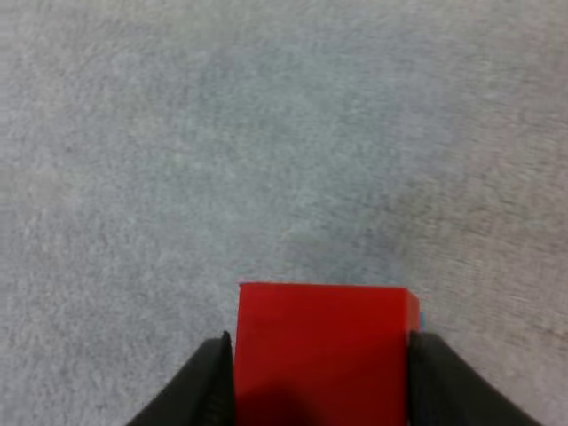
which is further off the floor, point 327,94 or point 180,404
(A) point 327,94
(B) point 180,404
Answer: (B)
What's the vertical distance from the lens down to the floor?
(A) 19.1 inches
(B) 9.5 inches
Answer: (B)
